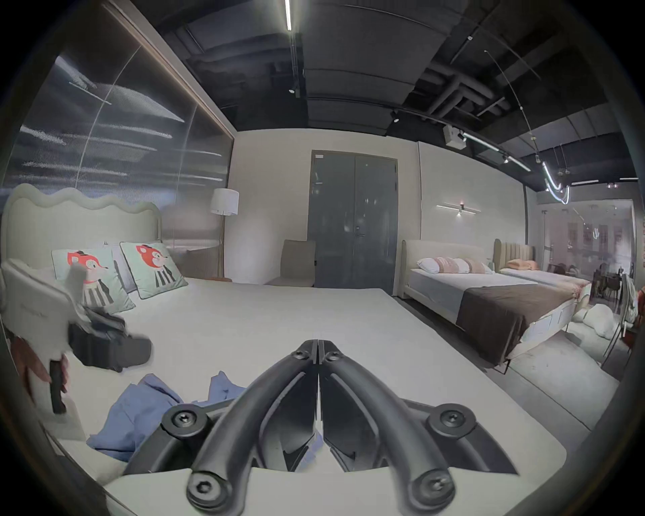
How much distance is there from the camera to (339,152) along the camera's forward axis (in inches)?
110.15

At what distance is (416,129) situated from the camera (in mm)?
2785

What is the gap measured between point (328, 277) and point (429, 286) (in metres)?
1.52

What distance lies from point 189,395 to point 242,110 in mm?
4108

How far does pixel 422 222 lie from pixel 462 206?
1.02m

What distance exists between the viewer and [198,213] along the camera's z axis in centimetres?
208.9

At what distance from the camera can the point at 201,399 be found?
0.28 metres

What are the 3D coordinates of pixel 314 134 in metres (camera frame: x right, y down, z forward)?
(-0.138, -2.076, 2.752)

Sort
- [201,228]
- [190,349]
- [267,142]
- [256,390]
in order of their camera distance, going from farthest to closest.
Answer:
[267,142]
[201,228]
[190,349]
[256,390]

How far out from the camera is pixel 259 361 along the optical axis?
18.78 inches

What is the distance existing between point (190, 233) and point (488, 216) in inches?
203.74

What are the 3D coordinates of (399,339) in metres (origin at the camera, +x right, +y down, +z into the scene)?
(0.286, 0.299, 0.631)

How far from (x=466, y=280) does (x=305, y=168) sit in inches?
108.76

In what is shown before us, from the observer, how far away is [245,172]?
9.130 feet

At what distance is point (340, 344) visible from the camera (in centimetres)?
60.9

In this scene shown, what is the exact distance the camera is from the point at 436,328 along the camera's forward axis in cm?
171.0

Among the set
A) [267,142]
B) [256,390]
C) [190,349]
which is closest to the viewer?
[256,390]

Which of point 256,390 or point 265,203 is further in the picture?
point 265,203

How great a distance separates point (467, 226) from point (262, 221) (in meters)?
3.68

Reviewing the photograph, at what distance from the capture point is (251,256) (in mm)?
2884

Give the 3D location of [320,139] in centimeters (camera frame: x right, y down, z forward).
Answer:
(-2.6, -196.9, 276.6)

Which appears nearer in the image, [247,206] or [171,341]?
[171,341]
